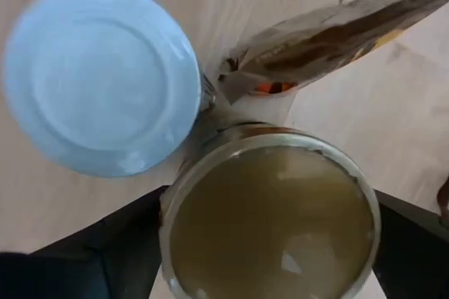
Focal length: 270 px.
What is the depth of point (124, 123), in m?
0.06
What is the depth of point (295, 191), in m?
0.07
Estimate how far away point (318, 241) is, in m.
0.07
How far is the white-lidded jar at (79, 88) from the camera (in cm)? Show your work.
Actual span ≈ 4.3 cm
Opposite edges: (5, 88), (202, 88)
Apparent span = 202 - 5 = 197 px
Distance = focal length * actual span / apparent span = 270 * 4.3 / 197 = 5.9 cm
